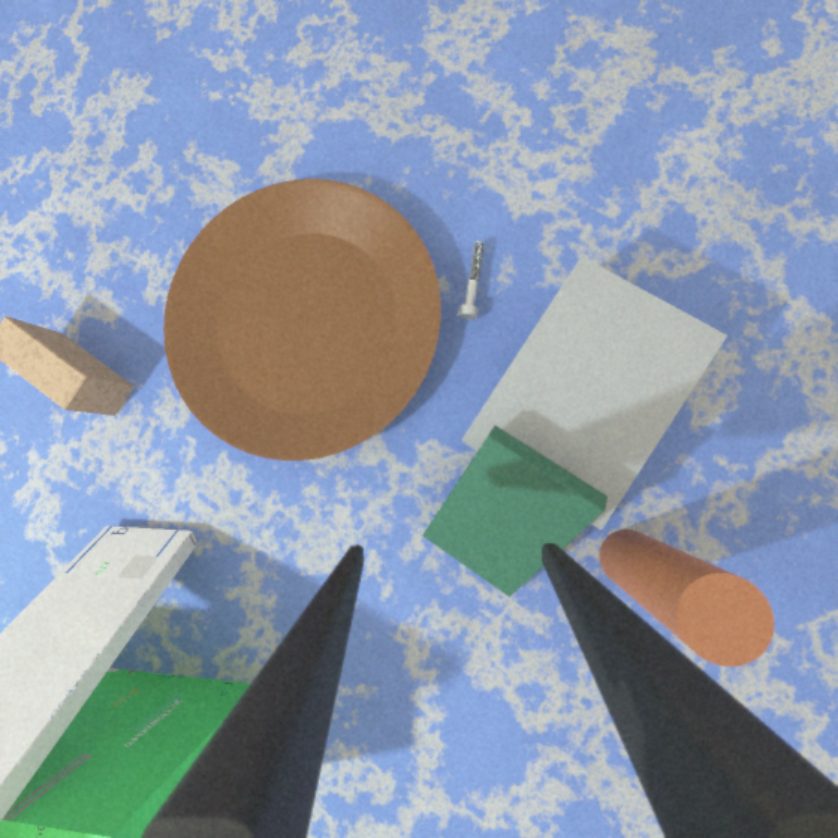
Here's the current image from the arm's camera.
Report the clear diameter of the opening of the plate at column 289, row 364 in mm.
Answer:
162 millimetres
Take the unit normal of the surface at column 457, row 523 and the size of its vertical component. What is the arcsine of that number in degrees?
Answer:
50 degrees
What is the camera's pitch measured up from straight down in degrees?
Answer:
9 degrees
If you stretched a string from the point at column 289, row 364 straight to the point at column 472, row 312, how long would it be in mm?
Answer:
110 millimetres
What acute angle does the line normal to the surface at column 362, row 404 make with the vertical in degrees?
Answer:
22 degrees
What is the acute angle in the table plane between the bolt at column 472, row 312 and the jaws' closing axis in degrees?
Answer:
80 degrees
